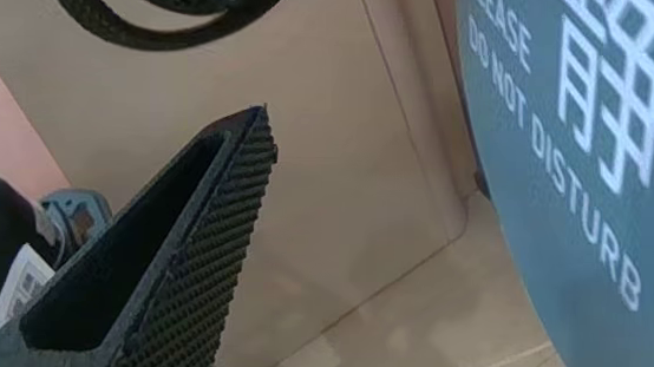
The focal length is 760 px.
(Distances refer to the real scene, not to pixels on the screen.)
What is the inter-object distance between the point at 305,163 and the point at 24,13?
0.35 m

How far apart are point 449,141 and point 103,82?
19.29 inches

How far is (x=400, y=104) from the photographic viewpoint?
98.8 cm

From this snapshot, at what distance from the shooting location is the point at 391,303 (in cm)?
114.0

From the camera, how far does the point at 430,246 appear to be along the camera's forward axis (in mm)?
1158

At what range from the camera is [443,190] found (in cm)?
111.1

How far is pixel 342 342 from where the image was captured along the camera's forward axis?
3.732ft

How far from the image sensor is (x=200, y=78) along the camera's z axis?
84.0cm

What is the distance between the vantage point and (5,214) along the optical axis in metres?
0.54

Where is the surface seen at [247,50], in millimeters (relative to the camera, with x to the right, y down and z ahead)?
(-80, -143, 850)

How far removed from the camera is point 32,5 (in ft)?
2.40

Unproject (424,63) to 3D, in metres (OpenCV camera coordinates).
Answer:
(0.130, -0.160, 1.008)

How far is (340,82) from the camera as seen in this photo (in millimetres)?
925

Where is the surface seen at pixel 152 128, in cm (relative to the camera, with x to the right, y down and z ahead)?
(-17.3, -5.8, 84.3)
